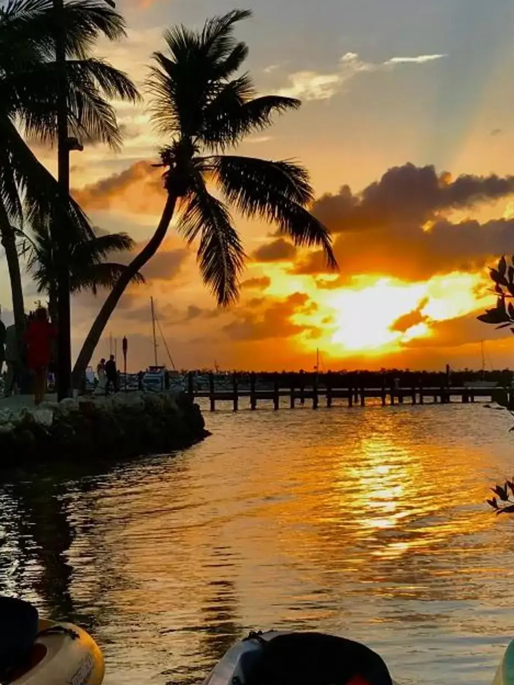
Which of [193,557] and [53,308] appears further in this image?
[53,308]

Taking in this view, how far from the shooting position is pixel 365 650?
5.39 m

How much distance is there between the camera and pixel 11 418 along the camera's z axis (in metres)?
24.8

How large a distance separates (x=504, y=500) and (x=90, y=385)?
3981cm

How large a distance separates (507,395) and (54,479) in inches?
704

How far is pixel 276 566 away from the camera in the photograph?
12888 millimetres

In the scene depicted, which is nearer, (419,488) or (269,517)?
(269,517)

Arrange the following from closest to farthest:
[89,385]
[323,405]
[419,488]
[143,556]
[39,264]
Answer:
[143,556]
[419,488]
[39,264]
[89,385]
[323,405]

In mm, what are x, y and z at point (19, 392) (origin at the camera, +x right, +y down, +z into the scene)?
(-6476, 1386, 32702)

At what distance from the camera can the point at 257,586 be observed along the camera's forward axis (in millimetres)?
11639

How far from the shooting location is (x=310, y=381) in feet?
240

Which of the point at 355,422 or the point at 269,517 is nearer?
the point at 269,517

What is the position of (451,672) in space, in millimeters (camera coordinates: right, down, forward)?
(1290, 2191, 7952)

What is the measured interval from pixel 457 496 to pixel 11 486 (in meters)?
7.72

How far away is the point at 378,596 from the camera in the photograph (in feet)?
35.9

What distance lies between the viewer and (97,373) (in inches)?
2122

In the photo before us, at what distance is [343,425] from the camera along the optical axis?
47541 millimetres

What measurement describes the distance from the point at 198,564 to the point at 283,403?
58937 mm

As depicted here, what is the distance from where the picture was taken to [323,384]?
244ft

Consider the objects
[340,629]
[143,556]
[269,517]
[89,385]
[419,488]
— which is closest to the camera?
[340,629]

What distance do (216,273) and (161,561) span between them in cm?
1820

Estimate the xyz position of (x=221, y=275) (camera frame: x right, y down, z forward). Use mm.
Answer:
(-914, -1694, 30810)

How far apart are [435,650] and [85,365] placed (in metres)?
25.4
